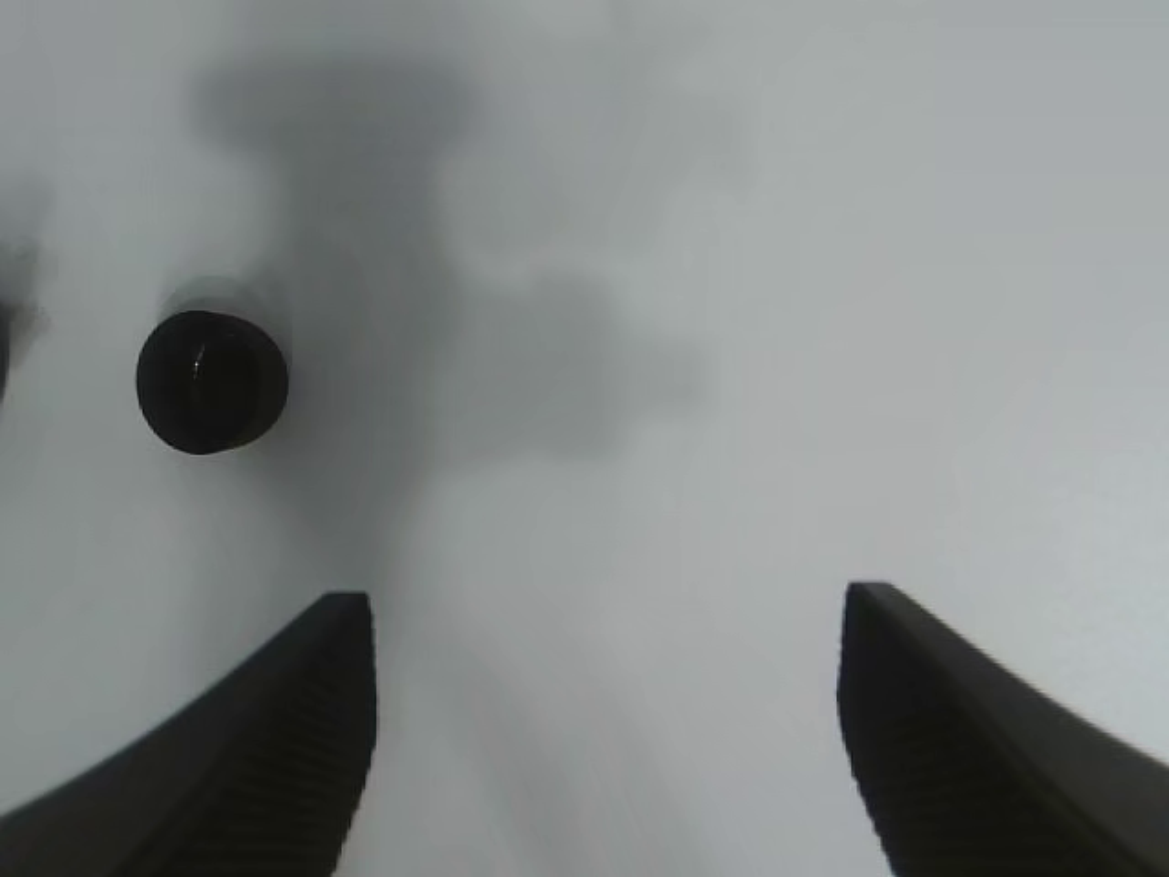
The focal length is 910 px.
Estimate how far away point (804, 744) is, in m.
0.103
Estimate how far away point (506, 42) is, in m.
0.334
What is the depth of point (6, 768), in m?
0.378
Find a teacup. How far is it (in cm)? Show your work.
Location: (212, 382)
Opposite edges: (212, 313), (212, 454)
Apparent span = 454 - 313 = 141 px
Real span ~ 5.0 cm
Distance from the camera = focal length * real span / apparent span = 910 * 5.0 / 141 = 32.3 cm
